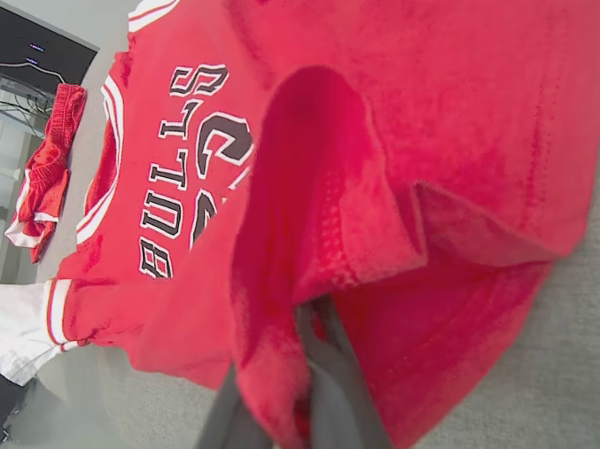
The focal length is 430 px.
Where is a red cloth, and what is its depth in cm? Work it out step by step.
Pixel: (45, 169)
Opposite edges: (25, 246), (75, 85)
Span in pixels = √((75 − 25)² + (246 − 85)²) = 169 px
Real span ≈ 21.6 cm
Distance = focal length × real span ÷ span in pixels = 430 × 21.6 ÷ 169 = 55.0 cm
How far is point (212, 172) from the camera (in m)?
0.236
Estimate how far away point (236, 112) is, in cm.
22.1
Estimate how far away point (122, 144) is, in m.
0.349
